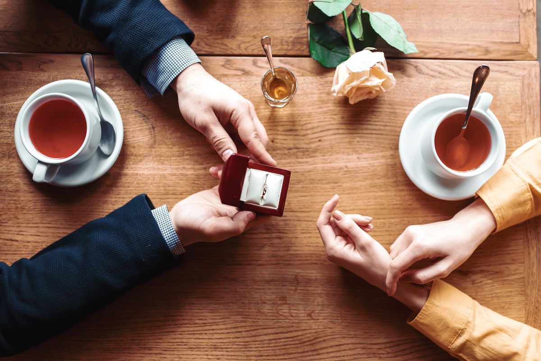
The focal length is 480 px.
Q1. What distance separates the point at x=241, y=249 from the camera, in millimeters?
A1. 709 millimeters

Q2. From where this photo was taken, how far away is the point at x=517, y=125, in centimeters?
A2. 71.9 centimeters

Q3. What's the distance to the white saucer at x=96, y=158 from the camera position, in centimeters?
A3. 69.5 centimeters

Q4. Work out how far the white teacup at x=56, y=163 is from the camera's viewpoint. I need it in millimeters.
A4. 638 millimeters

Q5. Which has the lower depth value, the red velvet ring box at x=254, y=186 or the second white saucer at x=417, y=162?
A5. The red velvet ring box

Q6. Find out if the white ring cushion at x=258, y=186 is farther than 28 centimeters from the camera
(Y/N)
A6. Y

